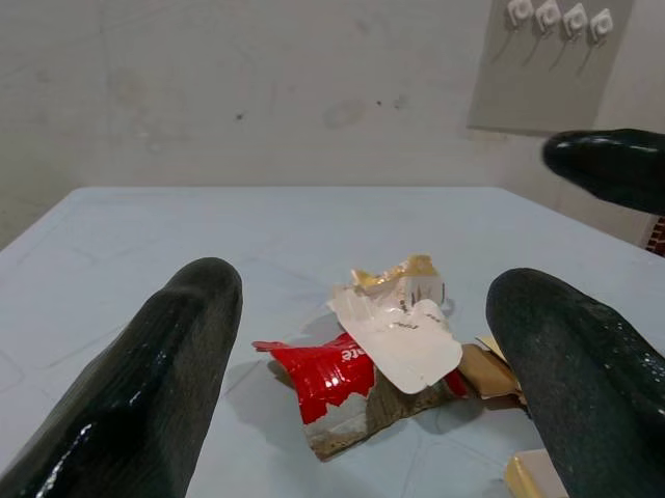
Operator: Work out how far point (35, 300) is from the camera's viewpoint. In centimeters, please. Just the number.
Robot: 33.6
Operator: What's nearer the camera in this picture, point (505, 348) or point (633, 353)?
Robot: point (633, 353)
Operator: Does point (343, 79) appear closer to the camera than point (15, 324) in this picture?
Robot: no
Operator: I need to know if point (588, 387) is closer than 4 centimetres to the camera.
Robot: no
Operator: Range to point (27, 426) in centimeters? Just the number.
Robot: 22.0
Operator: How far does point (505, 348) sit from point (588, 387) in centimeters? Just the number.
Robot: 2.8
